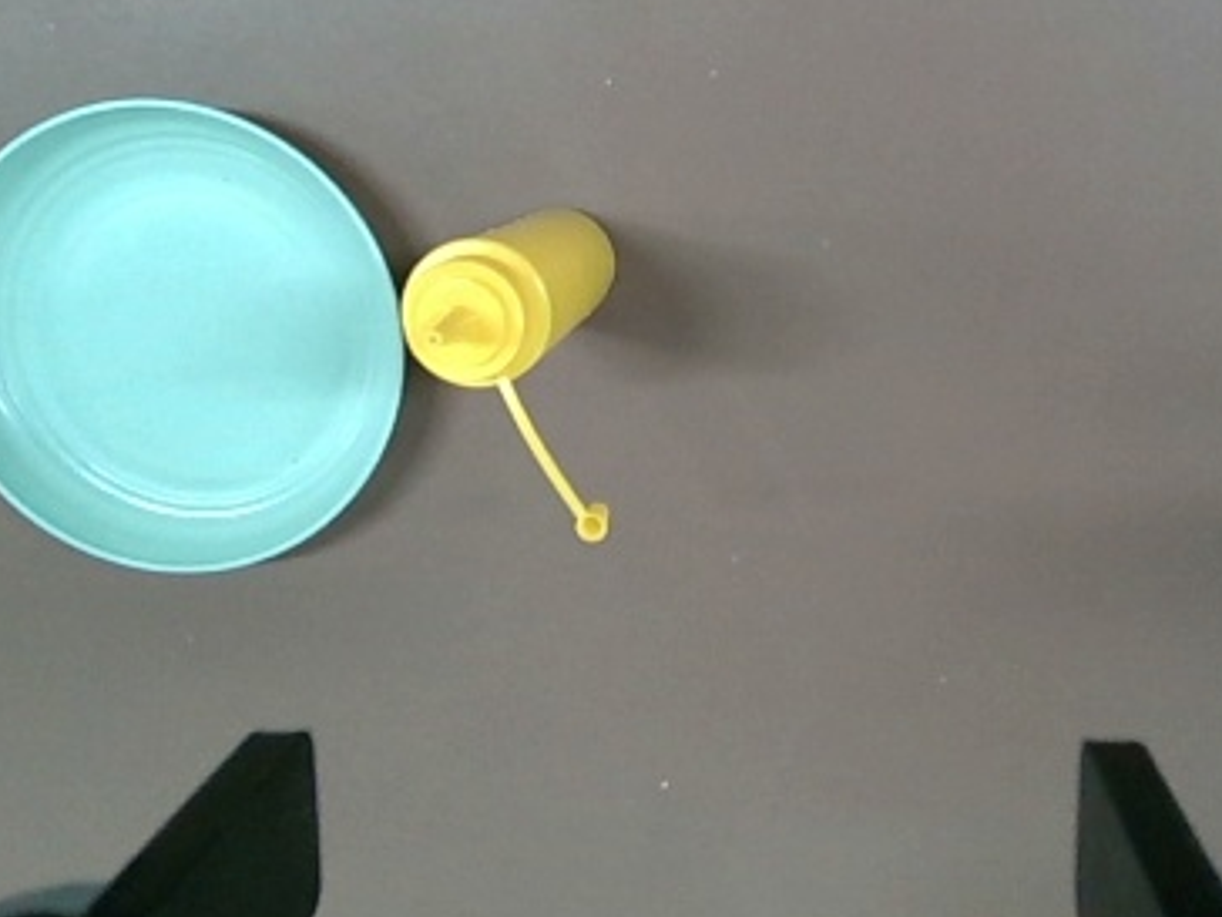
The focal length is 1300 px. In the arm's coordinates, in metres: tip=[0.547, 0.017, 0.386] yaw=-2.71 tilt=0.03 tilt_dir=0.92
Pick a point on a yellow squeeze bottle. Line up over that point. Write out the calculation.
Yellow squeeze bottle: pixel (498, 297)
Going straight down, the gripper lands at: (787, 315)
Error right in the image: about -0.083 m
Error up in the image: about 0.028 m
Image right, in the arm's axes = (cos(yaw), sin(yaw)) = (cos(-2.71), sin(-2.71)) = (-0.908, -0.418)
Image up, in the arm's axes = (-sin(yaw), cos(yaw)) = (0.418, -0.908)
Move = error right * image right + error up * image up = -0.083 * (-0.908, -0.418) + 0.028 * (0.418, -0.908) = (0.087, 0.009) m
New position = tip + move = (0.547, 0.017) + (0.087, 0.009) = (0.634, 0.026) m
Length of the move = sqrt(0.087^2 + 0.009^2) = 0.087 m
Lined up before moving (within 0.02 m)? 0.087 >= 0.02, so no
